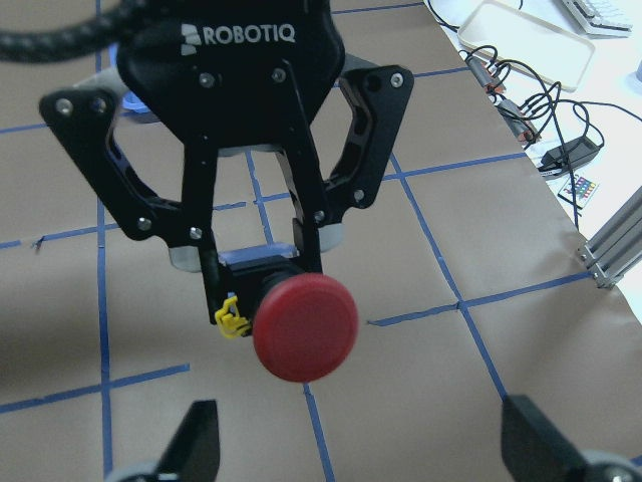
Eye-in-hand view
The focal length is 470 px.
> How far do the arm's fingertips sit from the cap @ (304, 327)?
approx. 33 mm
